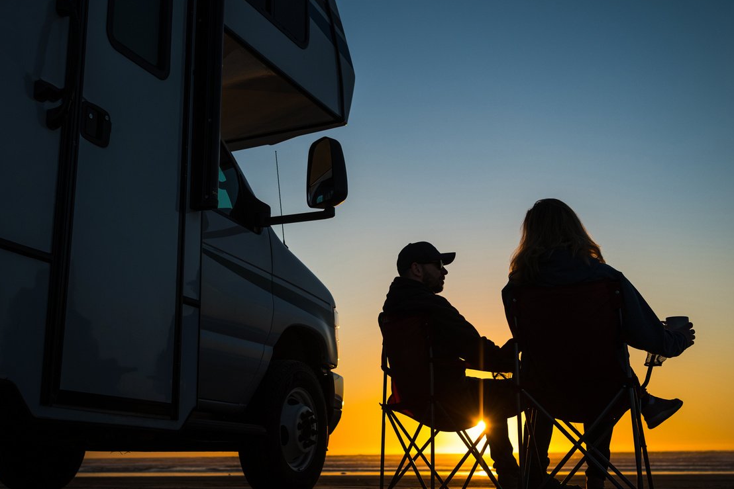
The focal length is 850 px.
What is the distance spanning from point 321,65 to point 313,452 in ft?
7.87

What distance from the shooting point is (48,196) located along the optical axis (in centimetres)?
299

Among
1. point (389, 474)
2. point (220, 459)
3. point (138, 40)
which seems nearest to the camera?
point (138, 40)

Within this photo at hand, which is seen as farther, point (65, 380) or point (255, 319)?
point (255, 319)

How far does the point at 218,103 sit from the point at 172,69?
0.92 ft

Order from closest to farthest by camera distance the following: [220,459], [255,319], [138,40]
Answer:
1. [138,40]
2. [255,319]
3. [220,459]

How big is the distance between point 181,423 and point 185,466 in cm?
1990

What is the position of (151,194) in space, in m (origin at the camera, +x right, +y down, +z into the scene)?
(-0.93, -0.21, 3.61)

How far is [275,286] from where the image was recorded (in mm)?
4929

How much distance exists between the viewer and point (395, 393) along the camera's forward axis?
4.76 metres

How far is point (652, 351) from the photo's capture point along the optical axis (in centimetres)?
408

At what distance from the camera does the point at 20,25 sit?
9.55 feet

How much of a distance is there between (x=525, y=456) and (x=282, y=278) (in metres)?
1.84

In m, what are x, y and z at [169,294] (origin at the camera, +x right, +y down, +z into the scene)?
(-0.87, 0.22, 3.69)

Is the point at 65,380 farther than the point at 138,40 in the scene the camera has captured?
No

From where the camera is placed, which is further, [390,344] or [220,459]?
[220,459]

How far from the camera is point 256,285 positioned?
15.2 ft

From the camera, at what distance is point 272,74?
469 centimetres

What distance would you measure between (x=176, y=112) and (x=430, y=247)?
1859 mm

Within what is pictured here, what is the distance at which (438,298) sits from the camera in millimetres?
4642

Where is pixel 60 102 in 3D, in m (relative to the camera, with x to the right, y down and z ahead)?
(-1.11, -0.51, 3.04)

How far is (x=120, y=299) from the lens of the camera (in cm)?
335

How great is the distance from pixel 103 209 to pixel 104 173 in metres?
0.15
